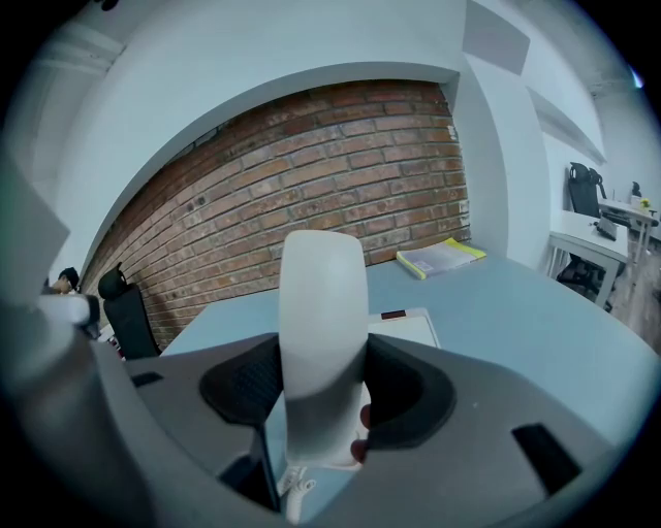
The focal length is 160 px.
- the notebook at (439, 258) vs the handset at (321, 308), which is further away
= notebook
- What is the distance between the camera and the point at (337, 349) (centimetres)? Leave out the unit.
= 7.4
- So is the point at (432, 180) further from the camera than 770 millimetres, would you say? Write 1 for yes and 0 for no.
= 0
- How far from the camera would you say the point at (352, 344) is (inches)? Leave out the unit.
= 3.0
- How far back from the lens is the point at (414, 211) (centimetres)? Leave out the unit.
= 52.9
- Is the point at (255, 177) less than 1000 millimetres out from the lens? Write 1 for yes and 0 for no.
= 1
